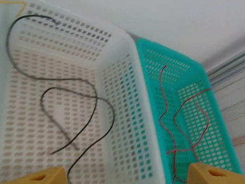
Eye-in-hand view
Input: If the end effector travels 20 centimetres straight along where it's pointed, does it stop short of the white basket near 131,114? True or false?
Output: true
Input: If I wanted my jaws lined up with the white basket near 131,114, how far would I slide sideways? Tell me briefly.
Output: Roughly 1.2 centimetres right for the white basket near 131,114.
